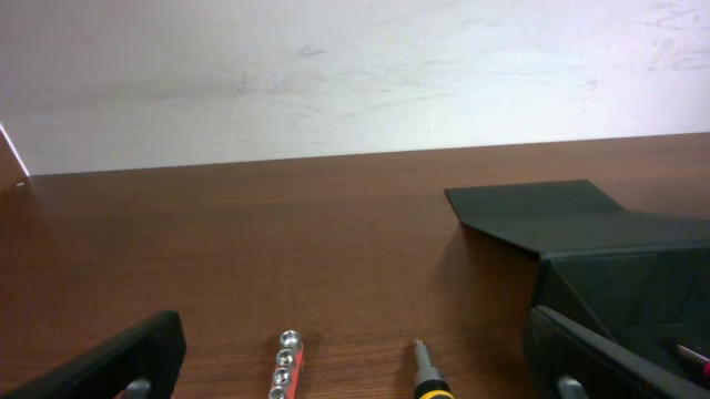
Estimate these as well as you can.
Along the gripper's pointing direction, the screwdriver at x=427, y=375 lies ahead of the fingertips by 9.5 cm.
Horizontally, the screwdriver at x=427, y=375 is offset from the gripper to the right.
To be aimed dead at the screwdriver at x=427, y=375, I should move in my camera view down.
